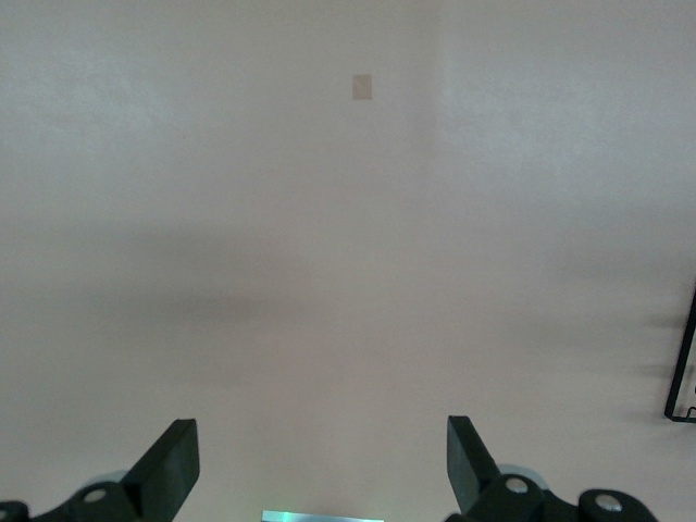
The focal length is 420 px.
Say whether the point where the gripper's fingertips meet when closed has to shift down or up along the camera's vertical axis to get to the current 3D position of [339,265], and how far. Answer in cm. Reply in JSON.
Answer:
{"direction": "up", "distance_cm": 6.2}

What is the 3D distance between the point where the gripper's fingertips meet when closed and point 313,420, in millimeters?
497

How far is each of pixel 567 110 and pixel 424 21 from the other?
211 millimetres

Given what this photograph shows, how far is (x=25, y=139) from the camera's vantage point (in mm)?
539

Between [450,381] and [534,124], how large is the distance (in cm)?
36.8

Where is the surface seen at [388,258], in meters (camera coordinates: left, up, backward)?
(-0.051, 0.010, -0.574)

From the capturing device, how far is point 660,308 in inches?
23.16

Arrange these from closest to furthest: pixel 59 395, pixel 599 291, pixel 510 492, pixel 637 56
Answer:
pixel 510 492 → pixel 637 56 → pixel 599 291 → pixel 59 395

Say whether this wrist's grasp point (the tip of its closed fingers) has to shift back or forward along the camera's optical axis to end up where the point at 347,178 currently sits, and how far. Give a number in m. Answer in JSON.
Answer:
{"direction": "forward", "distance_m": 0.386}

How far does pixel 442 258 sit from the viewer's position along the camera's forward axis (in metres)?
0.57

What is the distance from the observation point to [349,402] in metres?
0.62

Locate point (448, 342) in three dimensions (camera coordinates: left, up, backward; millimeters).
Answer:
(-138, -109, -601)

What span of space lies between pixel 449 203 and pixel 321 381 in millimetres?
310

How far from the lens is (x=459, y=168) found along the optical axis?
21.50 inches

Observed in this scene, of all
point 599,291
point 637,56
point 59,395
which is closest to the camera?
point 637,56

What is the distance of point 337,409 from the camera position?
625mm

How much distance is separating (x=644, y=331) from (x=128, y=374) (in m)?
0.75

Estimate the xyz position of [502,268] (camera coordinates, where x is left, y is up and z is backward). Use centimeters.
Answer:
(-20.7, -0.3, -57.6)

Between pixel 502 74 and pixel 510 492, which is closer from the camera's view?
pixel 510 492

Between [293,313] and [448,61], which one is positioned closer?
[448,61]

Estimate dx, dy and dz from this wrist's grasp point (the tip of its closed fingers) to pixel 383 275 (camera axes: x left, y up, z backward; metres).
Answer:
(-0.054, 0.049, -0.415)

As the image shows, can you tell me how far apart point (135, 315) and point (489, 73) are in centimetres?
57.4

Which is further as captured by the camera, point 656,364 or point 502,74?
point 656,364

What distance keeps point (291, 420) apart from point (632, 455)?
1.713 feet

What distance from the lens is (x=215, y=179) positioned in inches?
21.68

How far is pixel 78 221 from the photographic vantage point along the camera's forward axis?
563mm

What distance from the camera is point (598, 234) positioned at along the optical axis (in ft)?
1.85
